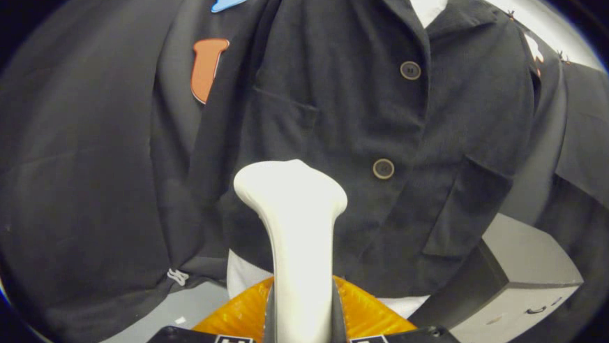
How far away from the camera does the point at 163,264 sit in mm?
927

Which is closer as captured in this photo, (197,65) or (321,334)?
(321,334)

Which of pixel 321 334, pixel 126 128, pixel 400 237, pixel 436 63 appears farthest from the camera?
pixel 126 128

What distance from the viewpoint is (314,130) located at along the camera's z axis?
222 millimetres

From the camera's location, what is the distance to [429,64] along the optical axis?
6.94 inches

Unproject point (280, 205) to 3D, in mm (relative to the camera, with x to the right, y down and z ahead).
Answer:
(-15, 24, 139)

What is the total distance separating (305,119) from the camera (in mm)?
219

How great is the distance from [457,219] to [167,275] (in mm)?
1378

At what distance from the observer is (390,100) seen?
0.200 m

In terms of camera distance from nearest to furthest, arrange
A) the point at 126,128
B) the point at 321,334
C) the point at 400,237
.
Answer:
the point at 321,334 < the point at 400,237 < the point at 126,128

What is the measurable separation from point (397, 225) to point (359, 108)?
0.520 feet

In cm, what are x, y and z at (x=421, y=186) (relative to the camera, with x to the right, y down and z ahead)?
(12.9, 1.6, 22.5)

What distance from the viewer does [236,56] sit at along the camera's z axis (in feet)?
0.698

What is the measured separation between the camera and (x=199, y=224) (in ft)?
3.193

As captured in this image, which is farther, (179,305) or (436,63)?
(179,305)

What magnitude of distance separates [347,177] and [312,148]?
4.9cm

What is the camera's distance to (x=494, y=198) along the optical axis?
0.209m

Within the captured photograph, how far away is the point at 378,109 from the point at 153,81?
0.824 metres

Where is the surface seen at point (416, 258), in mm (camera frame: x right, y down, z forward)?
(149, 130, 250)

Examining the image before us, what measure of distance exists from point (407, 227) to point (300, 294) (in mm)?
189

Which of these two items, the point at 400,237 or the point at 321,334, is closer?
the point at 321,334

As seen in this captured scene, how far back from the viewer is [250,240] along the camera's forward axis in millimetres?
261

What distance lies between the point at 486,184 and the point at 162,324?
4.664 feet
